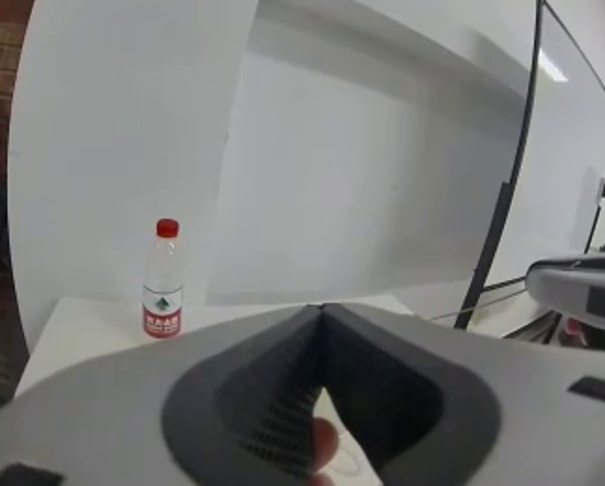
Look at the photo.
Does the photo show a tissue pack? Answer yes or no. No
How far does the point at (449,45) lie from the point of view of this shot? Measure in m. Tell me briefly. Around 0.567 meters.
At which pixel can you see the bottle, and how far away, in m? (165,279), 0.394 meters
